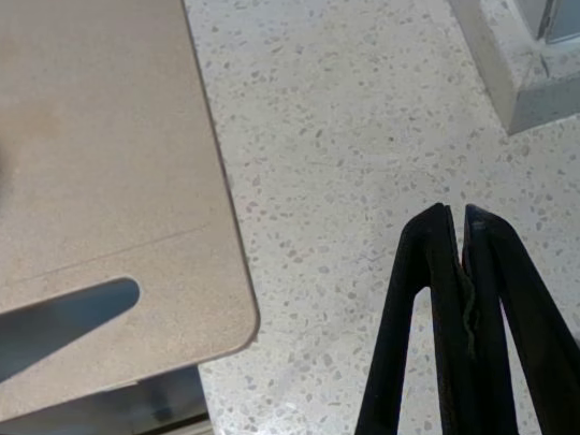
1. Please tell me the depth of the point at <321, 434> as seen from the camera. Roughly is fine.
0.30 meters
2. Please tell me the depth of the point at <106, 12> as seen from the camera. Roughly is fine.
0.41 meters
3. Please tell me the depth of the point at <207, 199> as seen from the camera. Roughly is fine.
0.35 meters
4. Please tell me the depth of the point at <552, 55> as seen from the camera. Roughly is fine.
0.31 meters
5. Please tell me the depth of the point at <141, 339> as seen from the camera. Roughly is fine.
0.33 meters
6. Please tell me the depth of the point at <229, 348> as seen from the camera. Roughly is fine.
0.32 meters
